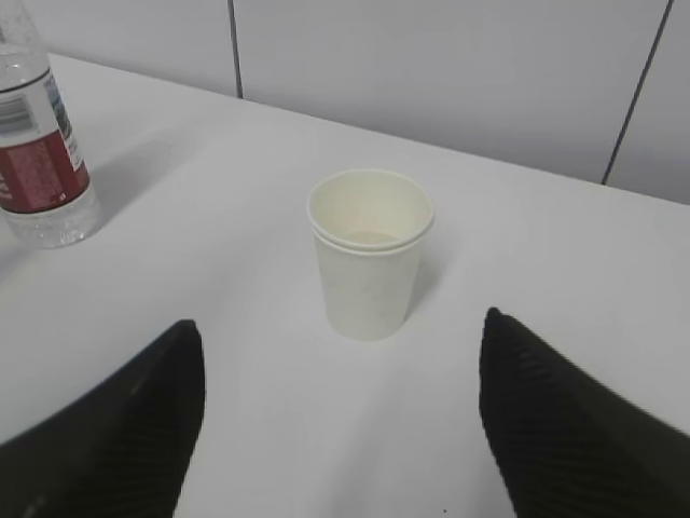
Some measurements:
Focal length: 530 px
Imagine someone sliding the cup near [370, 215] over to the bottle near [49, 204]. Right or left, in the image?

left

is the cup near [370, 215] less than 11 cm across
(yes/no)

yes

